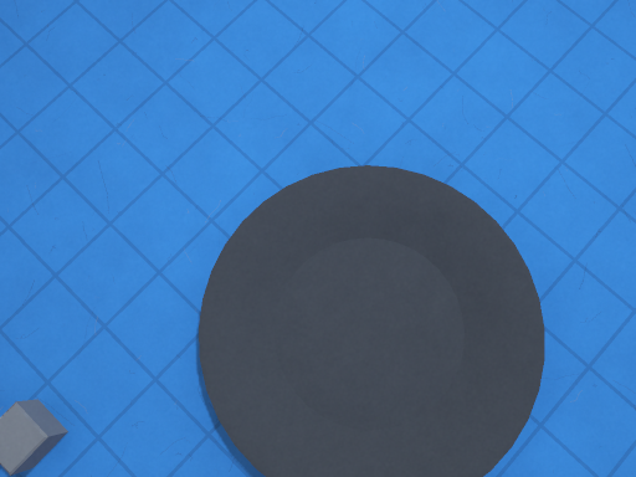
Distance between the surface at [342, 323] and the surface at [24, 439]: 20.3 cm
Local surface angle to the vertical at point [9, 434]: 90 deg
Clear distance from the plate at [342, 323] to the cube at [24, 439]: 9.5 cm
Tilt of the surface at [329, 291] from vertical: 90 deg
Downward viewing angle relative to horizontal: 77 deg
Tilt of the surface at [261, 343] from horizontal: 20 deg
